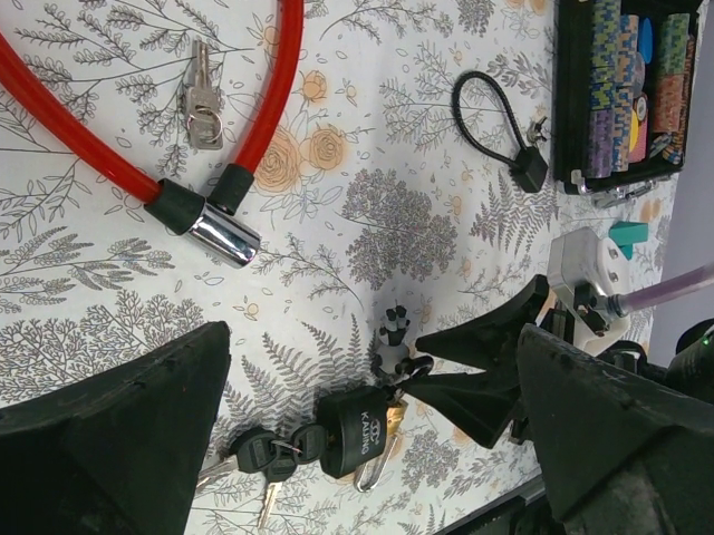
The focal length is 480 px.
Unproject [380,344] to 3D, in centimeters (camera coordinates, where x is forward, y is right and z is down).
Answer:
(37.9, 1.9, 6.1)

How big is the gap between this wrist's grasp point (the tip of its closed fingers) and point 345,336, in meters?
0.209

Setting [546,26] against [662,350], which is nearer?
[546,26]

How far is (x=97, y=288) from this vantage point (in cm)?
24.6

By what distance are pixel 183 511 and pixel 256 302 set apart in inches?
7.62

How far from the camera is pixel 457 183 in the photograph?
1.340 feet

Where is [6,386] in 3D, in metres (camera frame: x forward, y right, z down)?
(0.228, -0.164, 0.056)

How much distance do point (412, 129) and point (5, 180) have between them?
0.843 feet

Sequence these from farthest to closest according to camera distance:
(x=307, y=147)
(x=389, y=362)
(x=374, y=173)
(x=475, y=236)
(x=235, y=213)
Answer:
(x=475, y=236)
(x=389, y=362)
(x=374, y=173)
(x=307, y=147)
(x=235, y=213)

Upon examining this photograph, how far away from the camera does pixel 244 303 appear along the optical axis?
30.0 centimetres

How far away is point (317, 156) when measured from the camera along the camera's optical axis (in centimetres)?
31.6

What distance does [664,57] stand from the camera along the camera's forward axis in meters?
0.566

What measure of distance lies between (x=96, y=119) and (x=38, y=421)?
0.666ft

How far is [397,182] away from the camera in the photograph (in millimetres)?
365

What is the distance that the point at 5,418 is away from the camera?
0.248ft

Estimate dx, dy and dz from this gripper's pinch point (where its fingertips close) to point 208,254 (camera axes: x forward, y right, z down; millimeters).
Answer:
(131, -89, -28)

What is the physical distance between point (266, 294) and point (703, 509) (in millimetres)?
268

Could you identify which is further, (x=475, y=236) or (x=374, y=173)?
(x=475, y=236)

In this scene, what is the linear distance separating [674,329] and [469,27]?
2.166ft

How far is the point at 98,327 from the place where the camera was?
0.249 metres

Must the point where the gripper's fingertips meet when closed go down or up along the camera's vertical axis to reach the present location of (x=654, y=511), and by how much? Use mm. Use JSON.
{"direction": "down", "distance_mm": 18}

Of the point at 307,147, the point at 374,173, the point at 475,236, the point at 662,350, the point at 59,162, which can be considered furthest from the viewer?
the point at 662,350

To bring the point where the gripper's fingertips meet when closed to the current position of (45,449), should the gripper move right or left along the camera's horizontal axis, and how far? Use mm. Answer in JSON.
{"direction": "left", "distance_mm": 48}

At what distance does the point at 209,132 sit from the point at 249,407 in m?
0.172

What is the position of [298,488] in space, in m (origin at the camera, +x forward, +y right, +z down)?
(0.349, -0.043, 0.162)

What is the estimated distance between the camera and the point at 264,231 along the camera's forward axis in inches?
11.85

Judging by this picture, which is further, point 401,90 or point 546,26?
point 546,26
